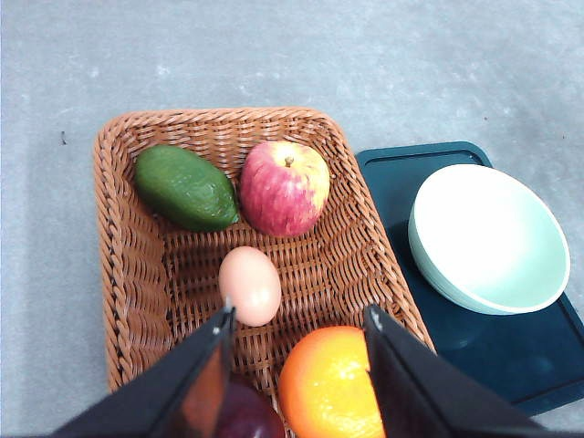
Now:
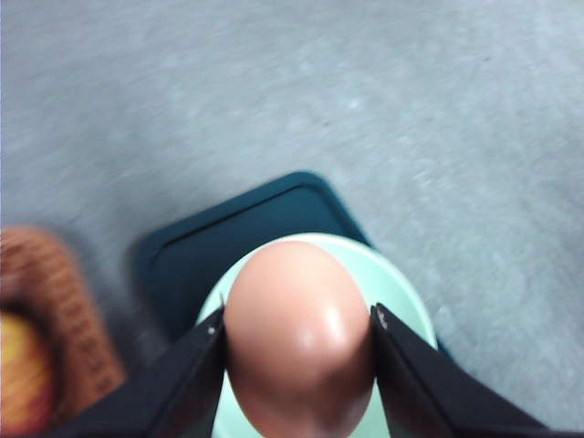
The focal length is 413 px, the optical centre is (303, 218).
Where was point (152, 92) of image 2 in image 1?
[367, 65]
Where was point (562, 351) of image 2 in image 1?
out of view
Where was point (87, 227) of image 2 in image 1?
hidden
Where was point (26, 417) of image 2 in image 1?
[321, 207]
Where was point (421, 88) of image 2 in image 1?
[558, 114]
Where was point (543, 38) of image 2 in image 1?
out of view
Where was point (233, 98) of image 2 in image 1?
[420, 83]
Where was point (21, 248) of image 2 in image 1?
[321, 120]
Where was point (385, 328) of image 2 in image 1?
on the gripper
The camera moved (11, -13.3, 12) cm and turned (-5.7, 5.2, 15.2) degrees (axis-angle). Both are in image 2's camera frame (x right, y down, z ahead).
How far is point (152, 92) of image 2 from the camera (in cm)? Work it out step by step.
Match in image 1: (367, 65)
Lens distortion: small
Without the rotation = (367, 65) rotated by (5.7, -5.2, -15.2) degrees = (282, 11)
Parallax in x = 282 − 152 = 130 px
Pixels from centre = 282 − 303 = -21 px
Depth = (focal length × move right − pixels from centre × move ahead) ÷ parallax = (413 × 11 − (-21) × 12) ÷ 130 = (4543 − (-252)) ÷ 130 = 4795 ÷ 130 = 36.9 cm
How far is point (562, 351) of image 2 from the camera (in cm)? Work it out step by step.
Match in image 1: out of view, so can't triangulate
Estimated depth ≈ 32.9 cm
